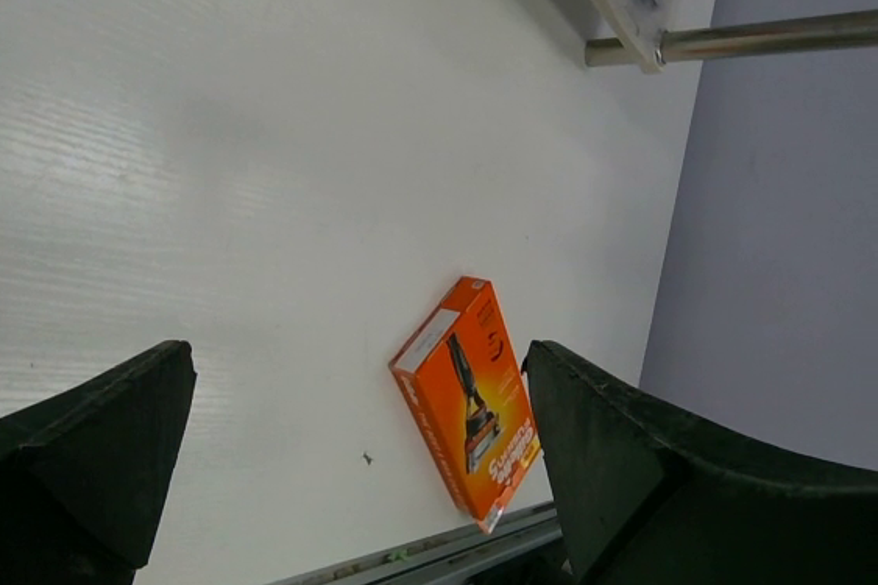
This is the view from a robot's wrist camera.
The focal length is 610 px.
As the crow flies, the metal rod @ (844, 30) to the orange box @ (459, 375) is 36.3 cm.
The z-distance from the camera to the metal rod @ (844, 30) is 42.4 cm.
